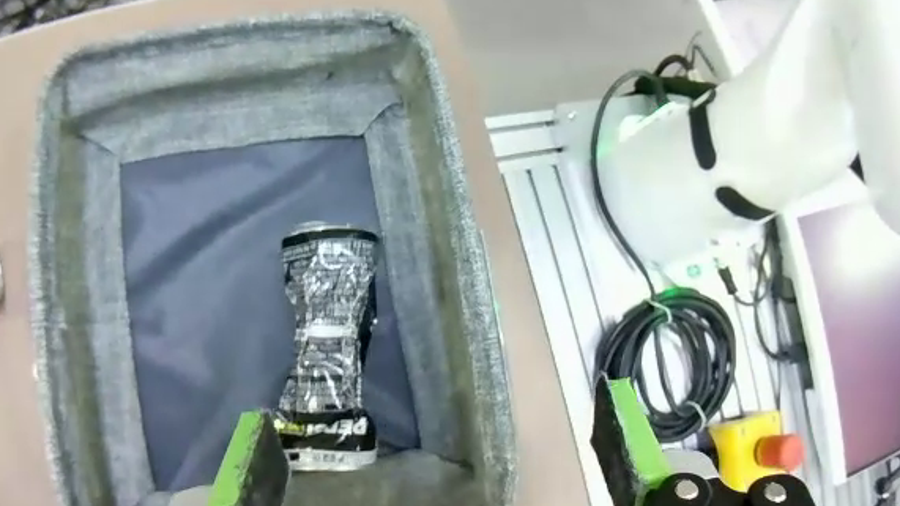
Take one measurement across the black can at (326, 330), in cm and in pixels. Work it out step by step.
Actual size ≈ 12.8 cm
Opposite edges: (325, 470), (327, 224)
Size in the image = √((327 - 325)² + (470 - 224)²) = 246 px
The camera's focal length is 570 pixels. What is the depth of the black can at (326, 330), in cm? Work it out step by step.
Depth = focal length · actual size / size in the image = 570 · 12.8 / 246 = 29.7 cm
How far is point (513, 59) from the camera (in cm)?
143.8
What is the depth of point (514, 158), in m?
0.553
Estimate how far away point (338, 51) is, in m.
0.322
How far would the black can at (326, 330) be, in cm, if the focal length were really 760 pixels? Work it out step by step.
Depth = focal length · actual size / size in the image = 760 · 12.8 / 246 = 39.5 cm
